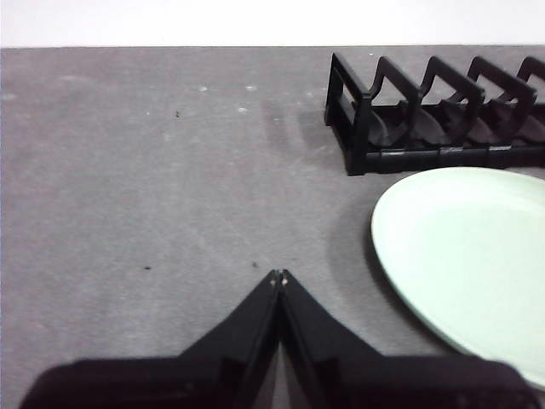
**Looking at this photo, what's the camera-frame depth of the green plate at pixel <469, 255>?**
0.283 metres

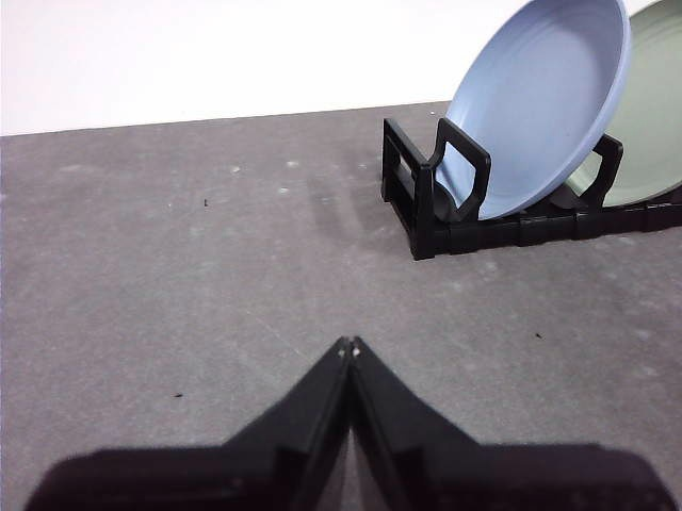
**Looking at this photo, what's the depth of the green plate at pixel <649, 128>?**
0.410 metres

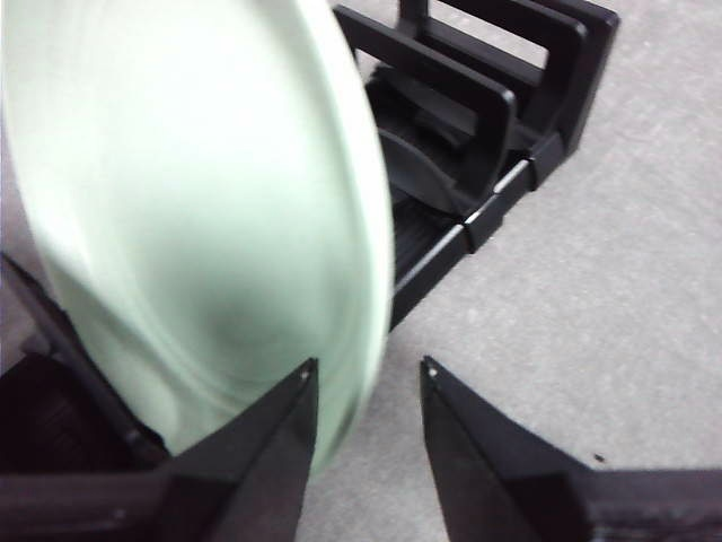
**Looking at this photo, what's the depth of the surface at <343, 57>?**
0.114 metres

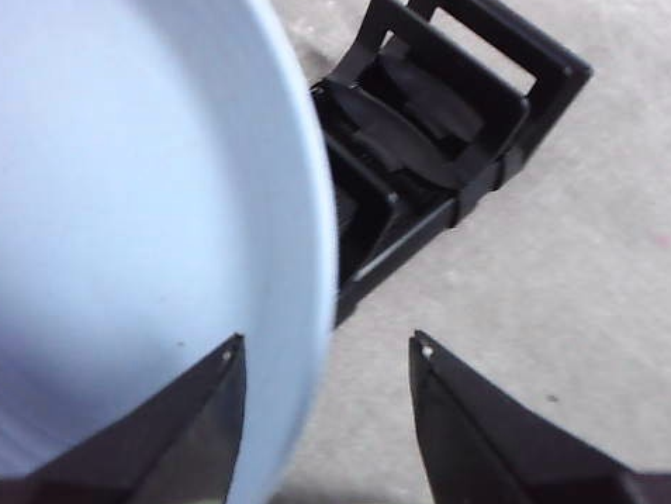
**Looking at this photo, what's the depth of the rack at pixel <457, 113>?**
0.366 metres

